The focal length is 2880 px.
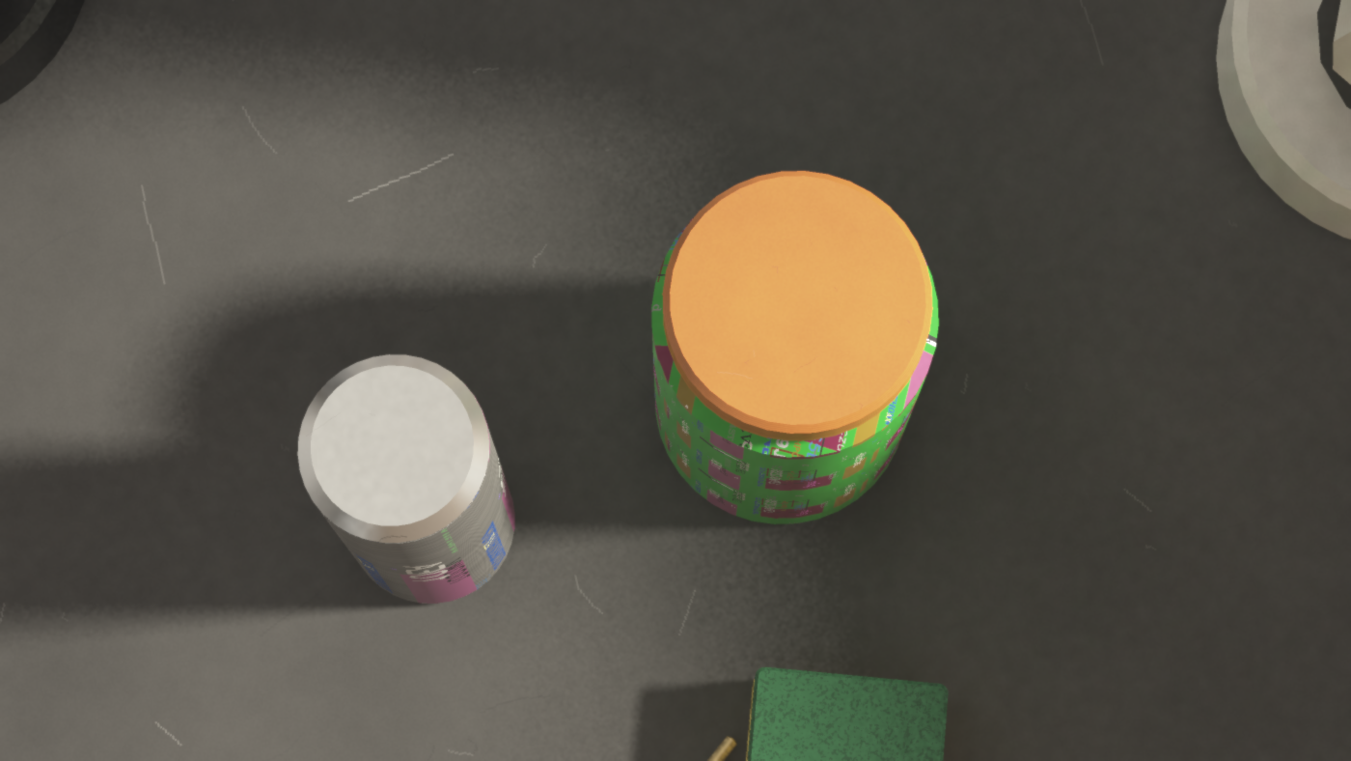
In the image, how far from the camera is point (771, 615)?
0.916m

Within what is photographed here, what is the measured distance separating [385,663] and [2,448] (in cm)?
14.3

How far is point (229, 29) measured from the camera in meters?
0.957

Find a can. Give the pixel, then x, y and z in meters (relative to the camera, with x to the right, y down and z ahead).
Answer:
(408, 477), at (-0.073, 0.027, 0.789)

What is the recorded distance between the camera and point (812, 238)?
79.4 cm

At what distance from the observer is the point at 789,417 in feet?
2.570

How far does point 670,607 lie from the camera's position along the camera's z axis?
0.916 meters

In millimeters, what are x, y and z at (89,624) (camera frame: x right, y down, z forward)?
(-187, 78, 916)

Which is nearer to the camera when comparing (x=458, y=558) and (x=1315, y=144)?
(x=458, y=558)

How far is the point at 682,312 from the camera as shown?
31.08 inches

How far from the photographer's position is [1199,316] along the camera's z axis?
0.936 meters

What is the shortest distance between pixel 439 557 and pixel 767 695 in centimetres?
11.5

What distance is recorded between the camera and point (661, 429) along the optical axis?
0.904 m

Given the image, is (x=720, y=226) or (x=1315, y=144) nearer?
(x=720, y=226)

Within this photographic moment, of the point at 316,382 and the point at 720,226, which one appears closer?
the point at 720,226

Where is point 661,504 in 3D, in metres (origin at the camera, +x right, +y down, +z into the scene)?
(-0.004, 0.040, 0.923)

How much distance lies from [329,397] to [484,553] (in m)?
0.098

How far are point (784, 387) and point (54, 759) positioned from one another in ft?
0.925
